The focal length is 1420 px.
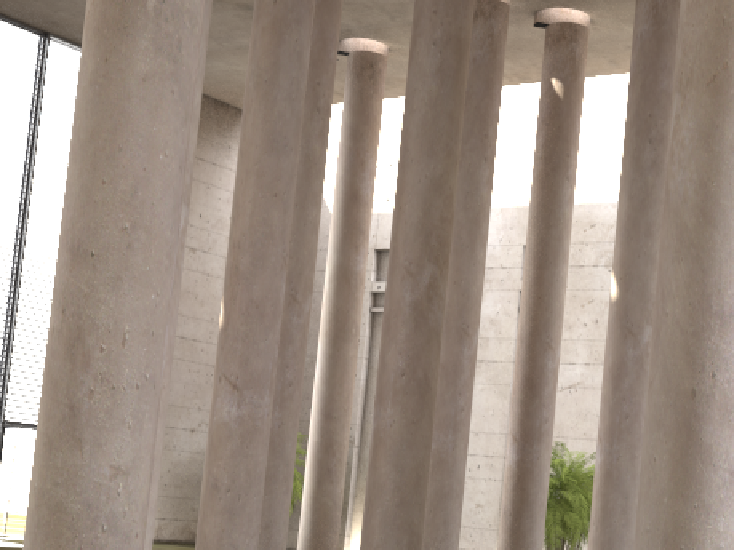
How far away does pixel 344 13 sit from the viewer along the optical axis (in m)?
27.3

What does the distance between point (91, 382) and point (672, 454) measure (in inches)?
153

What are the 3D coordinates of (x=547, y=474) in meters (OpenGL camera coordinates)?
(3.18, -3.50, -24.68)

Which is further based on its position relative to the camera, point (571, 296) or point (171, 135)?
point (571, 296)

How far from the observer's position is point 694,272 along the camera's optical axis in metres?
9.60

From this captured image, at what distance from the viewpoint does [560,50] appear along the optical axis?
2566 cm

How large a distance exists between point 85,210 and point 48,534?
216cm

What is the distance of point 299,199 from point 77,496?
43.8 feet

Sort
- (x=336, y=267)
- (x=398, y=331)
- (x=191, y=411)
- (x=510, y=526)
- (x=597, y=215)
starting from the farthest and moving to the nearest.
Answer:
(x=191, y=411) > (x=597, y=215) > (x=336, y=267) > (x=510, y=526) > (x=398, y=331)

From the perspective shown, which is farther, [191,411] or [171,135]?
[191,411]

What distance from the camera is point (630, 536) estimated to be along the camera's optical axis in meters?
21.4

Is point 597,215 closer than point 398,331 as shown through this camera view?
No

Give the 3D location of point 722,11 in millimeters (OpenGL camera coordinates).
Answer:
(2448, 1805, -9853)

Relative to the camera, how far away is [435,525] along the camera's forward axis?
77.4ft

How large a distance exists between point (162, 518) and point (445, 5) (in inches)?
688

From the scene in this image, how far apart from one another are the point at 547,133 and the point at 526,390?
4623 millimetres

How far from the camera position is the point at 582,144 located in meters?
31.0

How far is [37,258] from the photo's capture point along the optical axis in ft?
99.6

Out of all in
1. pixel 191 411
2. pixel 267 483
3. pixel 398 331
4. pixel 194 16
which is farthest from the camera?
pixel 191 411

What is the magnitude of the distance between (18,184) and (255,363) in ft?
43.7

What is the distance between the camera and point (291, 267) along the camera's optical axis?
2217 centimetres

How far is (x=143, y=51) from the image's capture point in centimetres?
972

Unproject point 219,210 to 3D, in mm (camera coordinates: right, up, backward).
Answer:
(-3497, 1520, -34289)
